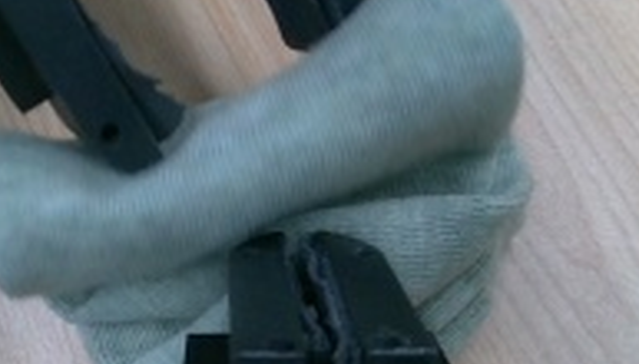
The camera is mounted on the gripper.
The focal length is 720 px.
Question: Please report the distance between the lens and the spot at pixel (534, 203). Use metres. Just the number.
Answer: 0.139

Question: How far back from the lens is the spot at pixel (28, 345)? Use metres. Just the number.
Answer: 0.129

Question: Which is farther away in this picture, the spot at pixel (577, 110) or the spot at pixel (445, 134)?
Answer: spot at pixel (577, 110)

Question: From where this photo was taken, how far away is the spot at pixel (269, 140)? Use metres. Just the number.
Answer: 0.088

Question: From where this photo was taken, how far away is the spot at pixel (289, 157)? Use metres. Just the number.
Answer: 0.090

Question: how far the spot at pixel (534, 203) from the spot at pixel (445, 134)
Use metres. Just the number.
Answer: 0.045

